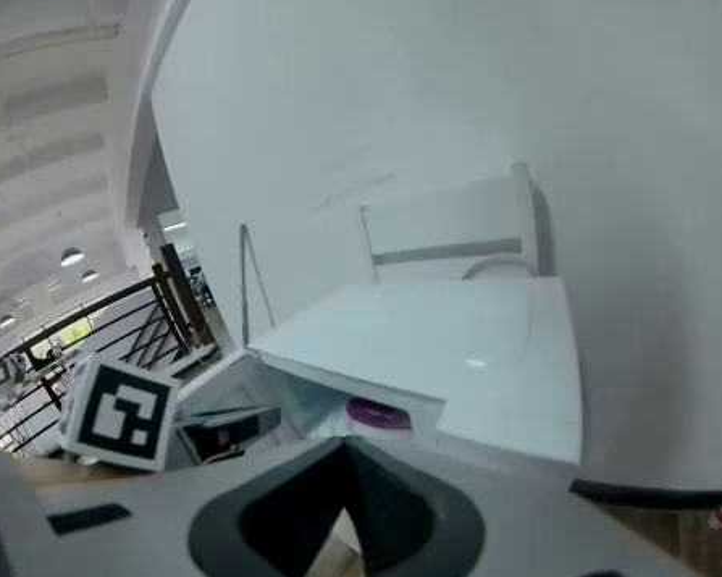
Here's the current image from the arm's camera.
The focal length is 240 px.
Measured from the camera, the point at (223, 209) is 94.1 cm away.
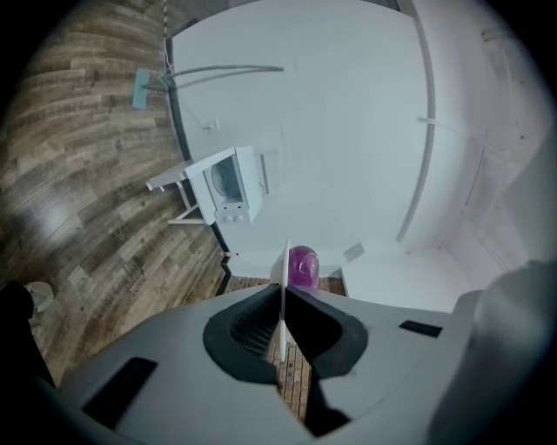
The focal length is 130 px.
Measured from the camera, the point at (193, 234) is 110.2 cm away.
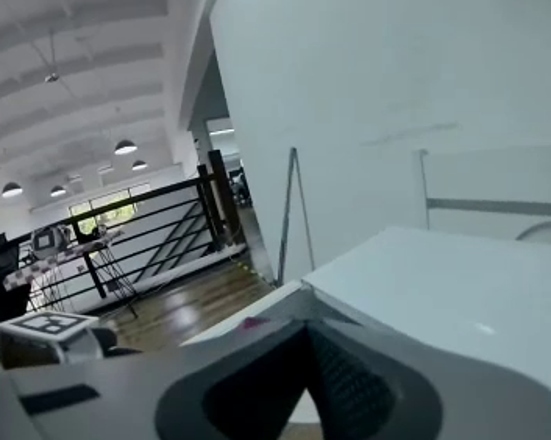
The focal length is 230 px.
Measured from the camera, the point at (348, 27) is 49.9 cm away.
